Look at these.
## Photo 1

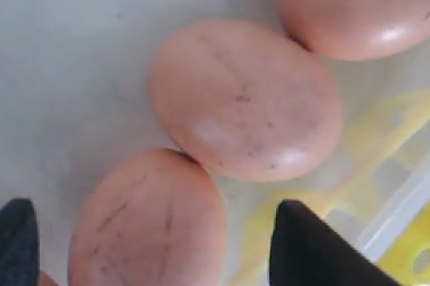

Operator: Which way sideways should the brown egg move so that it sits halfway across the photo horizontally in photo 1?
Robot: right
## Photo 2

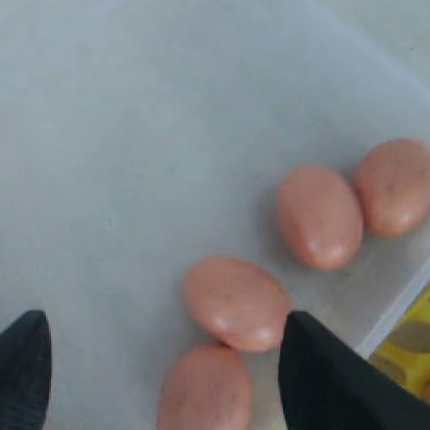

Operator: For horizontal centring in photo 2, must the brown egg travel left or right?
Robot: left
